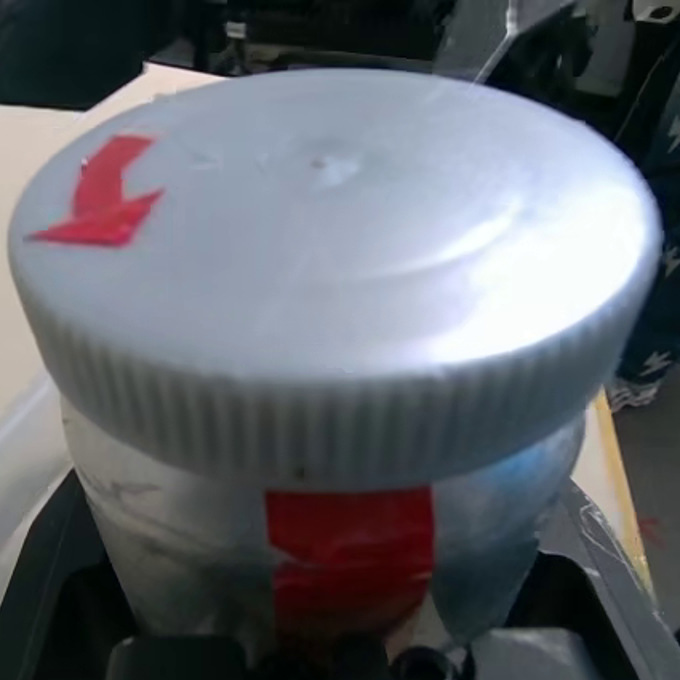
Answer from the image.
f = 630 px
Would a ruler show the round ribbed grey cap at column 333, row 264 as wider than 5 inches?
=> no
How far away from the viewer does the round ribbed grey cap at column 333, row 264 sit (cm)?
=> 5.5
